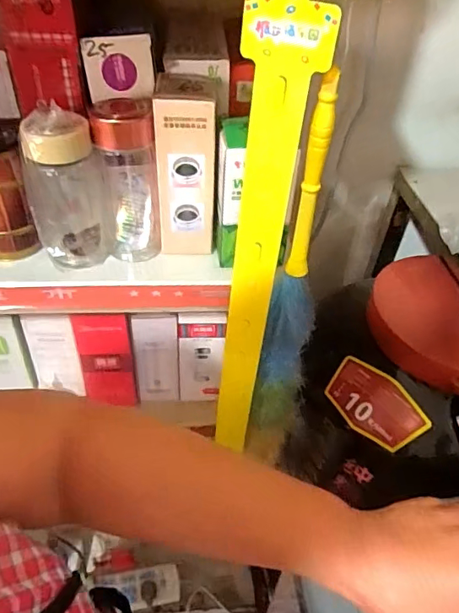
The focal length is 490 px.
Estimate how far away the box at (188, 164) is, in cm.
55.0
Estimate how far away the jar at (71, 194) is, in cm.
54.0
